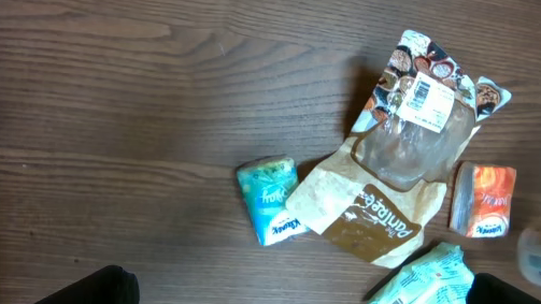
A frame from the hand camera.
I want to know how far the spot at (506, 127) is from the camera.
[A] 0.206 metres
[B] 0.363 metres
[B]
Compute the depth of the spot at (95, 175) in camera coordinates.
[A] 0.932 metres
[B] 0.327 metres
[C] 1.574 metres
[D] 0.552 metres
[B]
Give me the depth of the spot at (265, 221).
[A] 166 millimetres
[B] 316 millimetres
[B]
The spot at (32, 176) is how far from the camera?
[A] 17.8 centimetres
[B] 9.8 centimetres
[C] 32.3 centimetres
[C]
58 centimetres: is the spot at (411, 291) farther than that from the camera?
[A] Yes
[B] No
[B]
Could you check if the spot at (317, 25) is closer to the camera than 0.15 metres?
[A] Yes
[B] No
[B]
